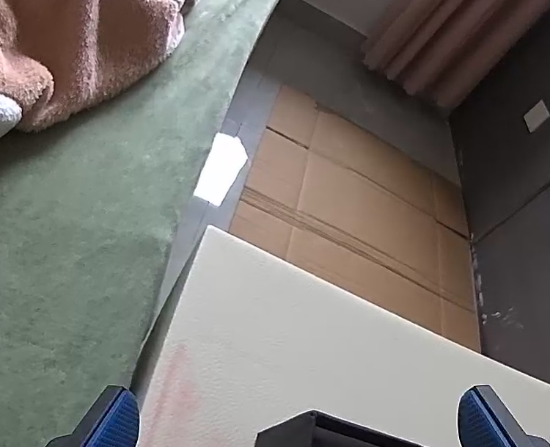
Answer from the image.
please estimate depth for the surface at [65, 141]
278 millimetres

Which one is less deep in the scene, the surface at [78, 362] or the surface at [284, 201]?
the surface at [78, 362]

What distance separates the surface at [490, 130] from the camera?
1399 millimetres

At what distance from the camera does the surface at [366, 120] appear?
1387 millimetres

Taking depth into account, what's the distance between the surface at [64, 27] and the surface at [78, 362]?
223 millimetres

